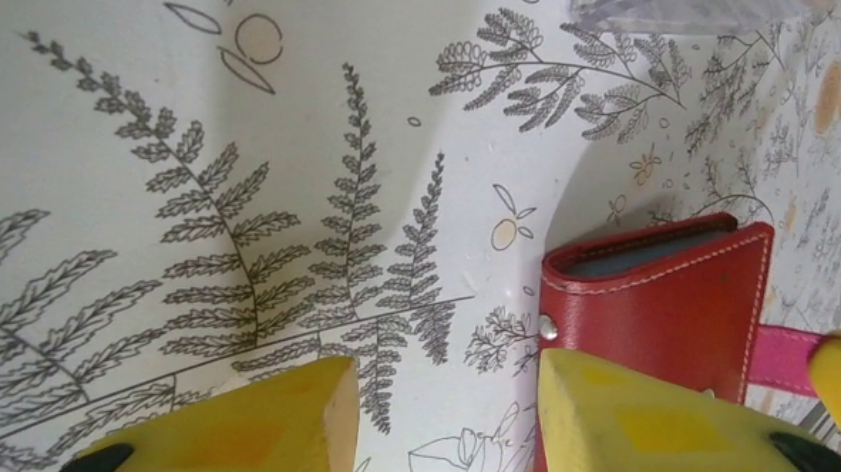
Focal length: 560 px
Along the gripper's pointing direction, would the holder @ column 662, row 297 lie beyond a 0.1 m advance?
no
What lateral offset do the fingertips have to make up to be aligned with the holder @ column 662, row 297? Roughly is fine.
My estimate is 0.05 m right.
